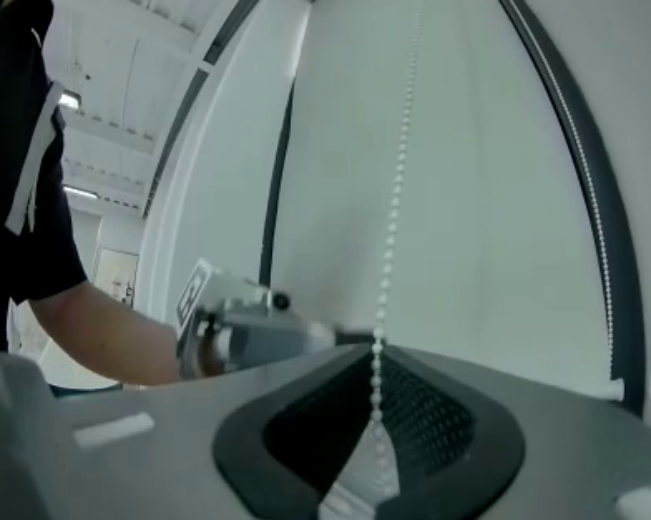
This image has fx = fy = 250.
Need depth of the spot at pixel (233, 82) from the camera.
The camera is separated from the spot at pixel (233, 82) by 67.1 cm.

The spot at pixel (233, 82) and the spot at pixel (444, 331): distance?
The distance from the spot at pixel (233, 82) to the spot at pixel (444, 331) is 87.0 cm.

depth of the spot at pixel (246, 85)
The distance between the camera and the spot at pixel (246, 85) comes out to 70.2 cm.

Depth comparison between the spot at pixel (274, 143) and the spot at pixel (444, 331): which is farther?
Of the two, the spot at pixel (274, 143) and the spot at pixel (444, 331), the farther is the spot at pixel (274, 143).

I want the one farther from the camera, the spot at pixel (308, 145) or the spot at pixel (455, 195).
Of the spot at pixel (308, 145) and the spot at pixel (455, 195), the one farther from the camera is the spot at pixel (308, 145).

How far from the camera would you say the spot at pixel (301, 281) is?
The depth of the spot at pixel (301, 281) is 62.4 cm.

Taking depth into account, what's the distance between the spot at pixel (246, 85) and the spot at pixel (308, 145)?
Straight-line distance, the spot at pixel (246, 85) to the spot at pixel (308, 145): 31.5 cm.

